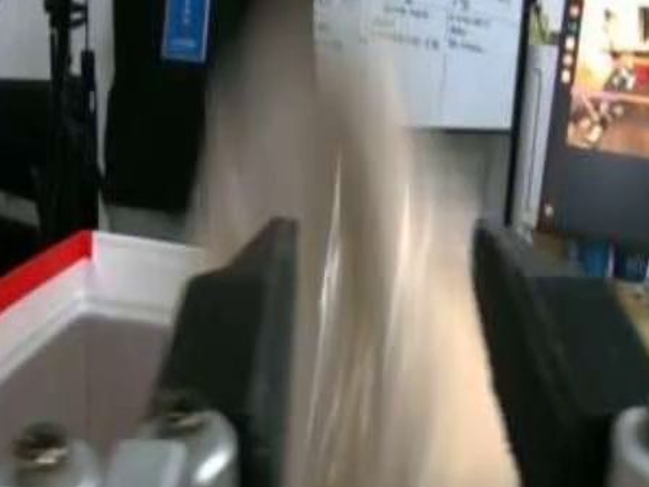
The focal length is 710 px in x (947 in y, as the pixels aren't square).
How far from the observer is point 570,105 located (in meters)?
1.20

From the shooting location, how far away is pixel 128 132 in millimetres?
1136

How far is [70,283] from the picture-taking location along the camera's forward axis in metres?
0.29

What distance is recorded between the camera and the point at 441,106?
118.21 inches

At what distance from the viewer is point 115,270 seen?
12.04 inches

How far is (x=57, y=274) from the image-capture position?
0.946 feet

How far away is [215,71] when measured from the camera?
3.601 feet
